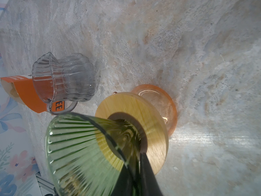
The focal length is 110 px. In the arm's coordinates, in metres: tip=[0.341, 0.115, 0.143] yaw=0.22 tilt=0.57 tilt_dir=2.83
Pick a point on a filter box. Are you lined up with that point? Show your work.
Filter box: pixel (26, 95)
Spot straight below the gripper: (149, 139)
Gap right in the picture ≈ -0.301 m
Gap up in the picture ≈ 0.015 m
Picture right, in the arm's axes = (cos(yaw), sin(yaw)) = (cos(0.22), sin(0.22)) = (0.976, 0.218)
Picture up, in the arm's axes = (-sin(yaw), cos(yaw)) = (-0.218, 0.976)
Move = gap right · picture right + gap up · picture up = -0.301 · (0.976, 0.218) + 0.015 · (-0.218, 0.976) = (-0.297, -0.051) m
Goal = tip + move = (0.341, 0.115) + (-0.297, -0.051) = (0.044, 0.064) m
Length of the move = √((-0.297)² + (-0.051)²) = 0.301 m
Lined up (within 0.02 m)? 0.301 ≥ 0.02, so no
